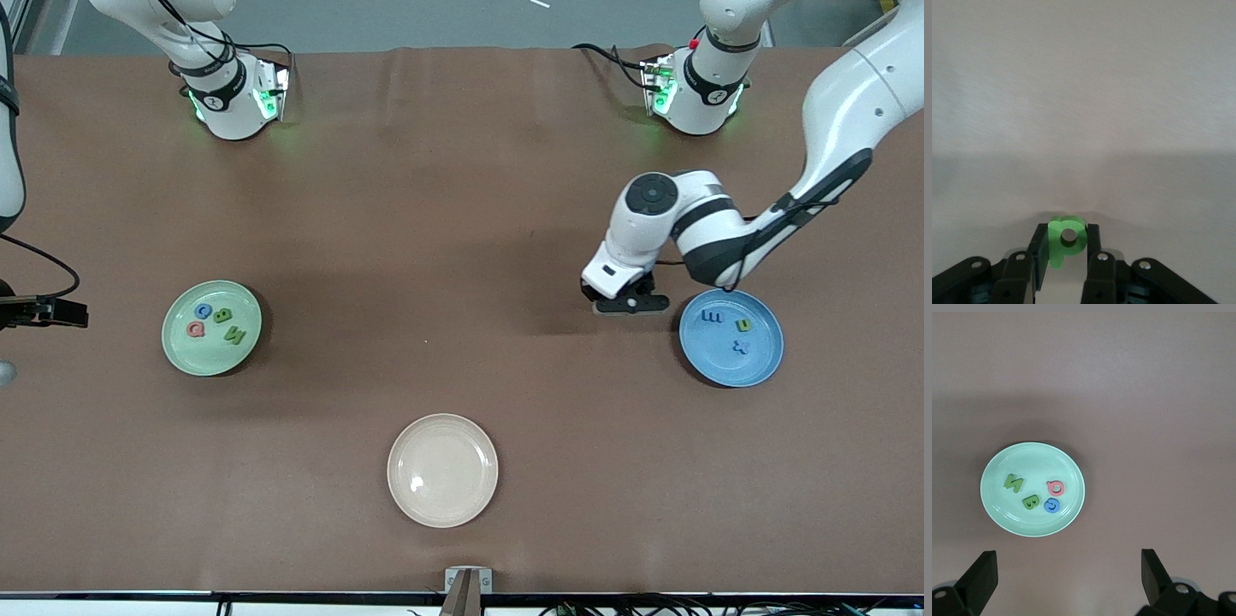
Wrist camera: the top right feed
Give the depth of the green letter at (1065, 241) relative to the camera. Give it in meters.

0.154 m

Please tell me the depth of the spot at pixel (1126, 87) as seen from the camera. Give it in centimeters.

16.8 cm

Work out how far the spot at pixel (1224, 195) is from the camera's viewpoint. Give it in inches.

6.6 in

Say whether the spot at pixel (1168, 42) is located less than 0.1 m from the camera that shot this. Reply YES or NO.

NO

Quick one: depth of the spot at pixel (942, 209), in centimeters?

17.9 cm

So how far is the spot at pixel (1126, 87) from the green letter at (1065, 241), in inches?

4.3 in

